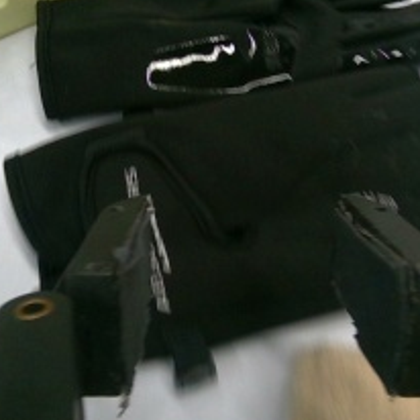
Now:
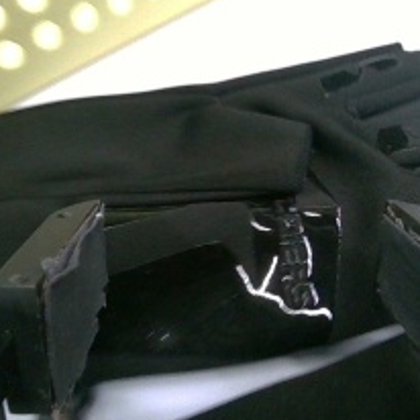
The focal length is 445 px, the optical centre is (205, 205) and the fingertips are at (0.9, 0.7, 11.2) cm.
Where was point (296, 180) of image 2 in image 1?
[274, 10]
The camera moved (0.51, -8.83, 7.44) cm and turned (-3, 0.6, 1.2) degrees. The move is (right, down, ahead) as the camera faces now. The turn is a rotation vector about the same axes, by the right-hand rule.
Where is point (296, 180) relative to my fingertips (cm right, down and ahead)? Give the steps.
In image 1: (274, 10)
Lens distortion: small
Corrected for the turn = (274, 10) rotated by (3, -0.6, -1.2) degrees = (266, -20)
Disparity in y = -20 − 180 = -200 px
Pixels from centre = -20 − 205 = -225 px
Depth = (focal length × move down − pixels from centre × move ahead) / disparity = (445 × (-8.83) − (-225) × 7.44) / (-200) = (-3929.35 − (-1674)) / (-200) = -2255.35 / (-200) = 11.3 cm
Right of the camera = (x − centre x) × depth / focal length = (296 − 205) × 11.3 / 445 = 2.3 cm
Down from the camera = (y − centre y) × depth / focal length = (180 − 205) × 11.3 / 445 = -0.6 cm
From the fingertips = (right, down, depth) − fingertips = (2.3, -0.6, 11.3) − (0.9, 0.7, 11.2) = (1.4, -1.3, 0.1) cm
Would closing now pinch that exact spot? maybe
